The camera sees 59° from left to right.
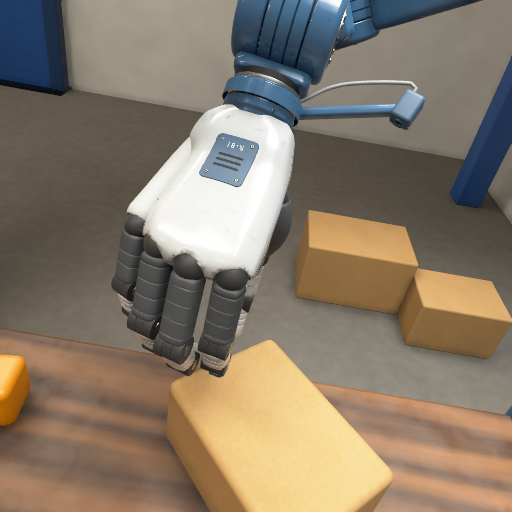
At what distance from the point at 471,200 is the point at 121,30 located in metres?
2.773

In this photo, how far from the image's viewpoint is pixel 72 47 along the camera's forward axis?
3449 millimetres

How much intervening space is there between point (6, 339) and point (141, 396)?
204mm

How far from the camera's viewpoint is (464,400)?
1.632m

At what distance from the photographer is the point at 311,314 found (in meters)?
1.883

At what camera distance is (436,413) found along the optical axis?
607mm

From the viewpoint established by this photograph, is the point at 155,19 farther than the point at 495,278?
Yes

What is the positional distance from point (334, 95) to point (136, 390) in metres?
3.322

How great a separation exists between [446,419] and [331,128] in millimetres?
3292

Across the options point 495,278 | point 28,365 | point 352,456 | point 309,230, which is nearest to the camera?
point 352,456

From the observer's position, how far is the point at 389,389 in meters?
1.622

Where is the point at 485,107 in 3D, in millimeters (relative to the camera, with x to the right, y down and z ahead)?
(1748, -1131, 3427)

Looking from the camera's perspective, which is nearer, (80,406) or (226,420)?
(226,420)

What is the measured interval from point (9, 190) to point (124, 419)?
2150 millimetres

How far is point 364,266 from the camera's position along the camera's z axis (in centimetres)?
182.1

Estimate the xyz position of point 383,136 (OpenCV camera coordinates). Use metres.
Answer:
(1.028, -0.963, 3.626)

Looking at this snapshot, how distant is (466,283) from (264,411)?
1.637 meters

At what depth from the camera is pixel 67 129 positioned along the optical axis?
299.9cm

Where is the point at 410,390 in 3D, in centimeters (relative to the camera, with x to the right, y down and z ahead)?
(56.1, 48.8, 163.2)

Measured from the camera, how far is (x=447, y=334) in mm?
1758

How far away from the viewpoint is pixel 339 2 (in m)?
0.332

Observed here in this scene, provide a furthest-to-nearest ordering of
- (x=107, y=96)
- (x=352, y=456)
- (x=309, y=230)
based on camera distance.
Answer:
1. (x=107, y=96)
2. (x=309, y=230)
3. (x=352, y=456)

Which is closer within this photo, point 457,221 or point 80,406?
point 80,406
